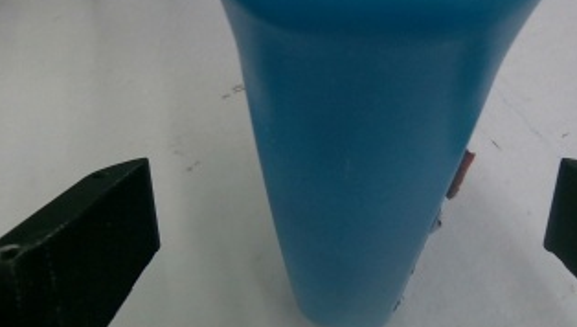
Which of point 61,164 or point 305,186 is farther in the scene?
point 61,164

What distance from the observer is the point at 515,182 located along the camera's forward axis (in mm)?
194

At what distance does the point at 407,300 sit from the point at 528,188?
0.09 meters

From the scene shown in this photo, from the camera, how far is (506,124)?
0.702 ft

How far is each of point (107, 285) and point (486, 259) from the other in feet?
0.52

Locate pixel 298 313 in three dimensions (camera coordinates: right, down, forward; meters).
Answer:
(0.005, 0.063, 0.171)

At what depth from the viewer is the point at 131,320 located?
0.18 meters

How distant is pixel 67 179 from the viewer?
221 mm

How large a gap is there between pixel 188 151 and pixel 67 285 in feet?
0.53

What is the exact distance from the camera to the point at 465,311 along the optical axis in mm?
164

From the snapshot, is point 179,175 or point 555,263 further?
point 179,175

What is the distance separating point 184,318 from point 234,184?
67mm

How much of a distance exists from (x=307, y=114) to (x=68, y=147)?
0.21m

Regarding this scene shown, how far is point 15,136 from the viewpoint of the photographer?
0.24 metres

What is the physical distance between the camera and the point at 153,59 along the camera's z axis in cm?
26.9

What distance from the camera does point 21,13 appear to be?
1.022 feet

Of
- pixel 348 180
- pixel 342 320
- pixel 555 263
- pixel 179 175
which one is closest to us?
pixel 348 180

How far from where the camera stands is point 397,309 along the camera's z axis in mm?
168

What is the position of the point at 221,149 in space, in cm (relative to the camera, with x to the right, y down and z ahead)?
(-3.6, -0.8, 22.2)

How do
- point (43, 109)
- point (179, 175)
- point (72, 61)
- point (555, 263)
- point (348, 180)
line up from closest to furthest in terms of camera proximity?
point (348, 180), point (555, 263), point (179, 175), point (43, 109), point (72, 61)

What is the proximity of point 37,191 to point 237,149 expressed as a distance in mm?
107

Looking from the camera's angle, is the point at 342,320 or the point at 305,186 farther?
the point at 342,320

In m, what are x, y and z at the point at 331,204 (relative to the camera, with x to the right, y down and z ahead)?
(0.009, 0.008, 0.081)
